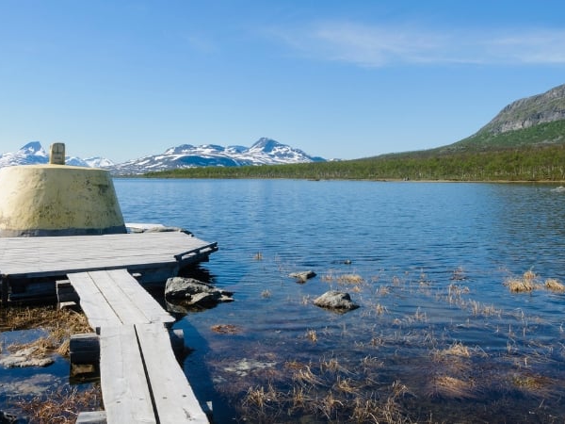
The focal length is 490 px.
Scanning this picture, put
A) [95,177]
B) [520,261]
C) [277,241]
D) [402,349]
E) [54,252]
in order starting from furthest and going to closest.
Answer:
[277,241] > [520,261] > [95,177] > [54,252] > [402,349]

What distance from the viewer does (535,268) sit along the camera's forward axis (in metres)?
24.0

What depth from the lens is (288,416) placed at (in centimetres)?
891

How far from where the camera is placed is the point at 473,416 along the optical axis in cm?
907

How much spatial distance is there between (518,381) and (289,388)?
4844 millimetres

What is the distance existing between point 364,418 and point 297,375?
2.04 meters

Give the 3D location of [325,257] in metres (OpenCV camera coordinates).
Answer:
(2.34, 2.51, 27.27)

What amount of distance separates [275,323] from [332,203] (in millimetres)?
61754

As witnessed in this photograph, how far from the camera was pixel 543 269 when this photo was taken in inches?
930

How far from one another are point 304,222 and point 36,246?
30411 mm

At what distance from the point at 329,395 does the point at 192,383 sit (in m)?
2.79

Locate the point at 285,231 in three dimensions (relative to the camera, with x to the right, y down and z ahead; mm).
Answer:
(244, 1549, 39595)

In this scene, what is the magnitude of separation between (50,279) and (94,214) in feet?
21.7

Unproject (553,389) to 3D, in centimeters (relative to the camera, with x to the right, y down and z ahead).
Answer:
(548, 360, 1024)

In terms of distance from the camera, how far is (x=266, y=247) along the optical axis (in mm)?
30841

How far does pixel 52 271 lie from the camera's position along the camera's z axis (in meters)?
14.7

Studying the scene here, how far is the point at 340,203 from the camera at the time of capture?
72.9 meters

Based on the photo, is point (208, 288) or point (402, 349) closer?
point (402, 349)

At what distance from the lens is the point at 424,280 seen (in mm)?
21079

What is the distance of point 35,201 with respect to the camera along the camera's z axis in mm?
20110

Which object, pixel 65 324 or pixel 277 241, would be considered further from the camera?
pixel 277 241

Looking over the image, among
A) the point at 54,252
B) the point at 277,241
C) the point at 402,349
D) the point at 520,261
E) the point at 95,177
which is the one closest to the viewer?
the point at 402,349

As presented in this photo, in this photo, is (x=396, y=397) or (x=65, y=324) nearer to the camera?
(x=396, y=397)
